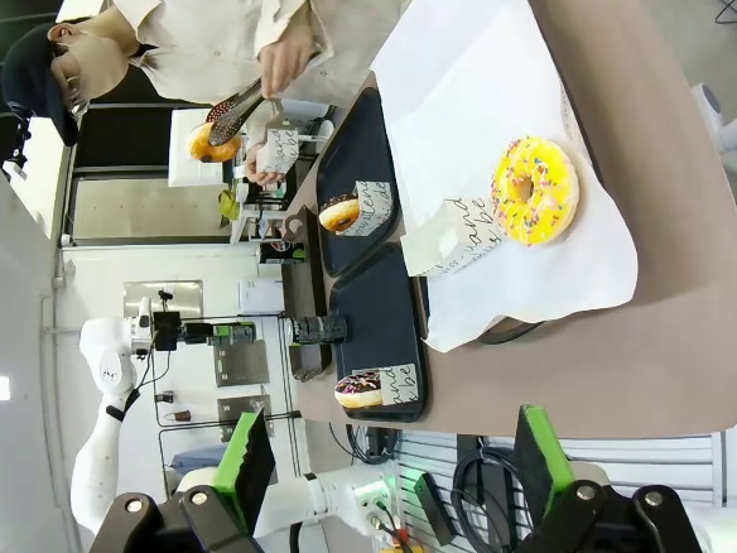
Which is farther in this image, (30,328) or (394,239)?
(30,328)

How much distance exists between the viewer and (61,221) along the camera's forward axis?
11.057 ft

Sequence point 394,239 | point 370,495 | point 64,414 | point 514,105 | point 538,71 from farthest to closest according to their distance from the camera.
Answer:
point 64,414, point 370,495, point 394,239, point 514,105, point 538,71

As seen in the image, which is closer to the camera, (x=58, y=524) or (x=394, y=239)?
(x=394, y=239)

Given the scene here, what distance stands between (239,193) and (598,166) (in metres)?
2.860

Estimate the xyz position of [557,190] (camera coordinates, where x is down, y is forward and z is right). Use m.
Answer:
(-0.069, 0.336, 0.148)

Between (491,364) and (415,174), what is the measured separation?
9.67 inches

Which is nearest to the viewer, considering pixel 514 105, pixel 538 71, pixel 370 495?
pixel 538 71

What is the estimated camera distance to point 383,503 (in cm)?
100.4

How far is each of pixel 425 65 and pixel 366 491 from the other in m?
0.912

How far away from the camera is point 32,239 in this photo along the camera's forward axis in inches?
111.74

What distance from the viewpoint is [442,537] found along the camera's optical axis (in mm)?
795

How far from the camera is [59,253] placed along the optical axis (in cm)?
331.4

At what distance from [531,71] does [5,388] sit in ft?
11.218

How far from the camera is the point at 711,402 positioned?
24.3 cm

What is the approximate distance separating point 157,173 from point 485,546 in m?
4.023

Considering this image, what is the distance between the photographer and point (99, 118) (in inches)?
141.95

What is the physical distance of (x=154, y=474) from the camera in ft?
11.067

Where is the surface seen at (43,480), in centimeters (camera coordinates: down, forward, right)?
(154.5, 263.6, -252.6)

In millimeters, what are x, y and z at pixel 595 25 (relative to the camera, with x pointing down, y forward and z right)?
(-220, 322, 195)

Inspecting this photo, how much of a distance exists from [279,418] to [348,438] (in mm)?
3158

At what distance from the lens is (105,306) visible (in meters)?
3.440
